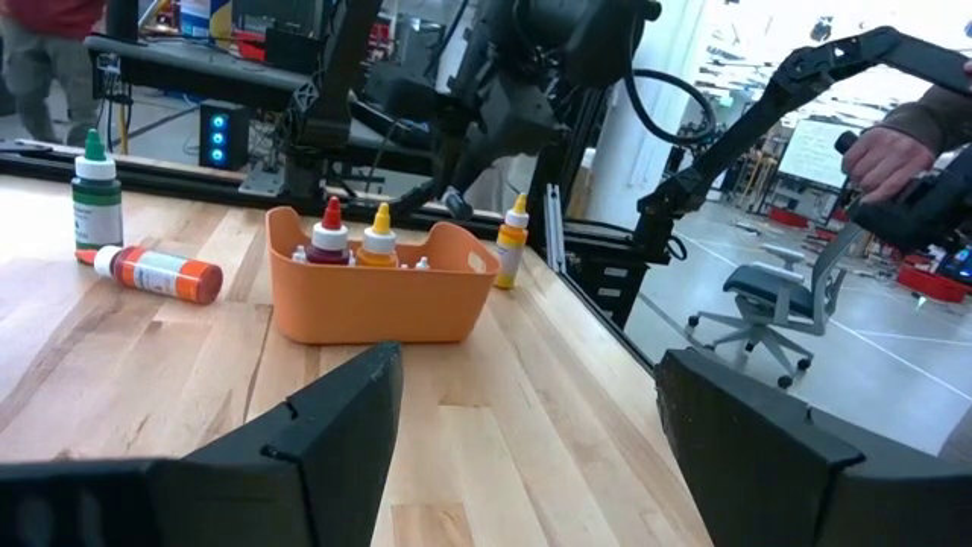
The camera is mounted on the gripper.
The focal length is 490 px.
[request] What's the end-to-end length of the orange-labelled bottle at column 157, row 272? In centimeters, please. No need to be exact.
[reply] Maybe 14 cm.
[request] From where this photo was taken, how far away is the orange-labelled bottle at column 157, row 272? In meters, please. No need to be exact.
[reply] About 0.43 m.
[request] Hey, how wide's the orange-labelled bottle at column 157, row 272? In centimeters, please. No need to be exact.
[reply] Just about 3 cm.
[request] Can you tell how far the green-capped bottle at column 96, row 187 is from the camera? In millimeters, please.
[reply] Maybe 443 mm.
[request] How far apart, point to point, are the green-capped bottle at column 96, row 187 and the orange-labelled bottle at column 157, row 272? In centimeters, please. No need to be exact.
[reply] About 10 cm.
